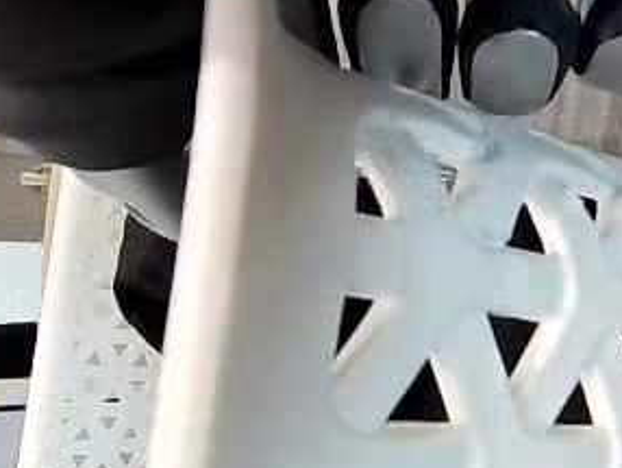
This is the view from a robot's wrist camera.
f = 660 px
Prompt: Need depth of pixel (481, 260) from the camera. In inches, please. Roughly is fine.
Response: Roughly 3 in.

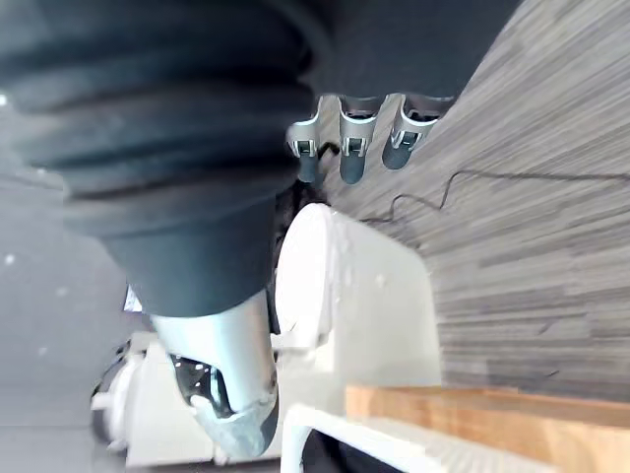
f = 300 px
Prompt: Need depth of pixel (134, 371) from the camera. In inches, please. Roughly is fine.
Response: Roughly 21 in.

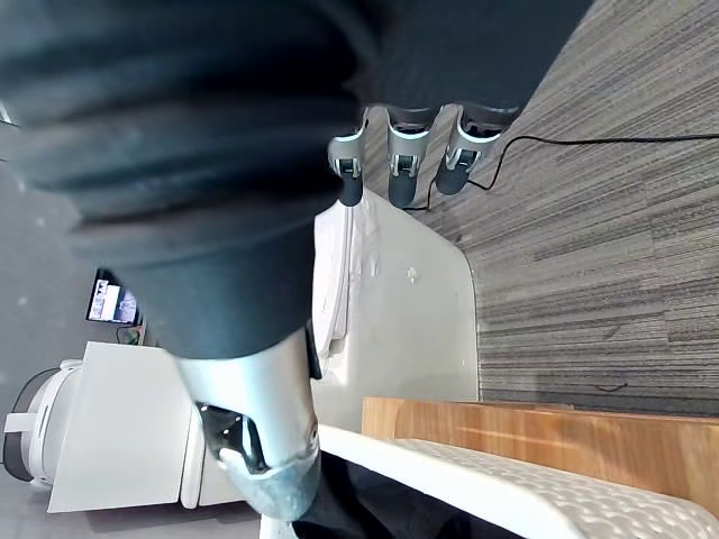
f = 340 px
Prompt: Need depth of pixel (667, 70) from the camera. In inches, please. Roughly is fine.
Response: Roughly 23 in.

